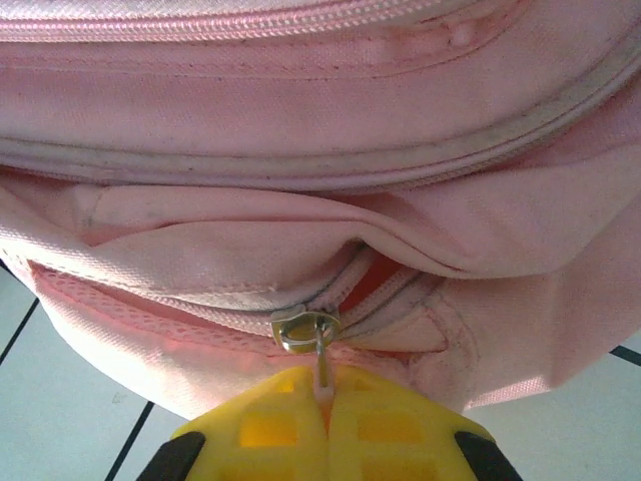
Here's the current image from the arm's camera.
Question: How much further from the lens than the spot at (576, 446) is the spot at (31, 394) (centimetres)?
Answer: About 7.4 centimeters

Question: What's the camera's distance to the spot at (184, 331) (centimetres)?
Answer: About 9.6 centimeters

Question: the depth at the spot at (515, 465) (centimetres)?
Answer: About 13.4 centimeters

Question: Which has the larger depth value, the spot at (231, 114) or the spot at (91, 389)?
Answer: The spot at (91, 389)

